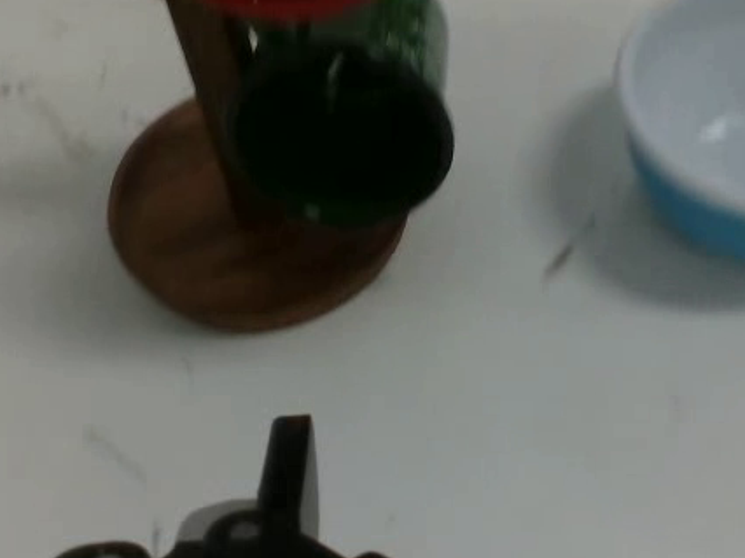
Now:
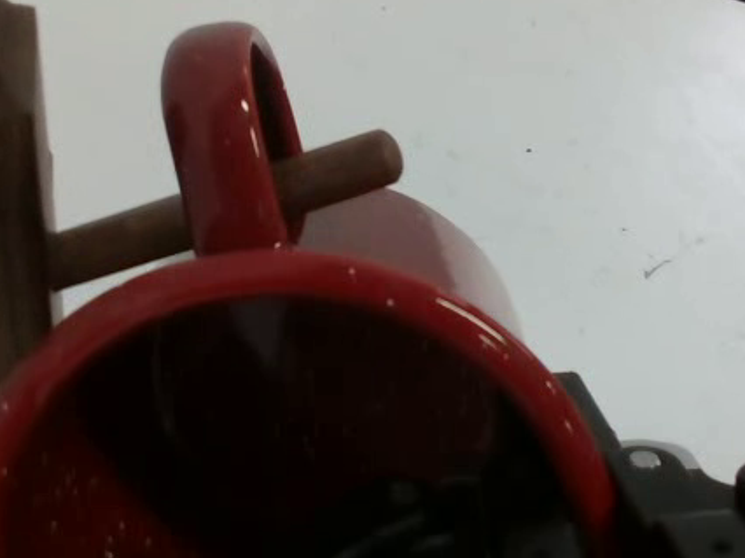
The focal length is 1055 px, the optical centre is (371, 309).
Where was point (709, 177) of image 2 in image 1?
out of view
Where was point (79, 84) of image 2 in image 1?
out of view
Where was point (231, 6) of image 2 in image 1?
out of view
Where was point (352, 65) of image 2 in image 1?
out of view
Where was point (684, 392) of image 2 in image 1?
out of view
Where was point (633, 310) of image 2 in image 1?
out of view
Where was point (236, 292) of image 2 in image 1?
out of view
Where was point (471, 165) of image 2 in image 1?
out of view
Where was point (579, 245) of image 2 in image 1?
out of view
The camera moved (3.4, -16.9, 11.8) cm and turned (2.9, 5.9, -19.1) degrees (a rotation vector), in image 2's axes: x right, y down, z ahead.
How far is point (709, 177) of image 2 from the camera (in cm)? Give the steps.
Same point in image 1: out of view, so can't triangulate
Depth by eye ≈ 62.1 cm
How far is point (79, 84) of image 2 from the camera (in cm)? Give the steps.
Same point in image 1: out of view, so can't triangulate
Depth by eye ≈ 55.3 cm
